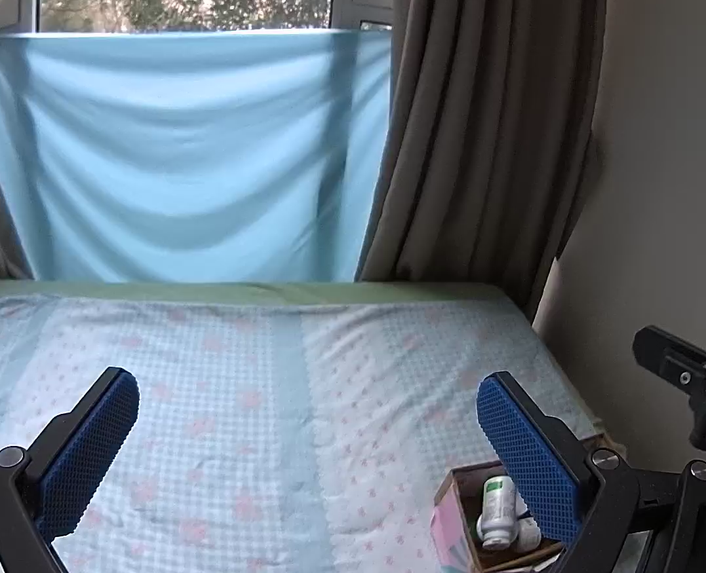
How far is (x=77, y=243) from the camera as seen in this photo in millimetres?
1037

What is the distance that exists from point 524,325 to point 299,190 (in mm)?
717

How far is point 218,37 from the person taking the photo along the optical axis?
0.835 meters

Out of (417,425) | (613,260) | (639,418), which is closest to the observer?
(417,425)

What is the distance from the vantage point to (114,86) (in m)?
0.829

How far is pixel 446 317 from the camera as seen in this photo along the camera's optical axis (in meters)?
0.962

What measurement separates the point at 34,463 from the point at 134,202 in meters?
1.142

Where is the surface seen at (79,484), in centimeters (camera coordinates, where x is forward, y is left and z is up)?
(7.1, 6.3, -4.9)

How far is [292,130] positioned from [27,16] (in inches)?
34.18

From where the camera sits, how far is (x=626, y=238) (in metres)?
0.826

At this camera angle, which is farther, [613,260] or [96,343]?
[613,260]

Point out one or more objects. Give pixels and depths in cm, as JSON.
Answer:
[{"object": "bottle", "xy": [497, 509], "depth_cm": 47.5}]

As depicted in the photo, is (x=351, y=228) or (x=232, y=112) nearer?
(x=232, y=112)

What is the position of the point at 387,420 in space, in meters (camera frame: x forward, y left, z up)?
(0.708, -0.065, -0.245)

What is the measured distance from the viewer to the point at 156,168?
98.2 cm

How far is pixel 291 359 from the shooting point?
805 mm

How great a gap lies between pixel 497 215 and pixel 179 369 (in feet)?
2.926

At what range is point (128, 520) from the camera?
463 mm
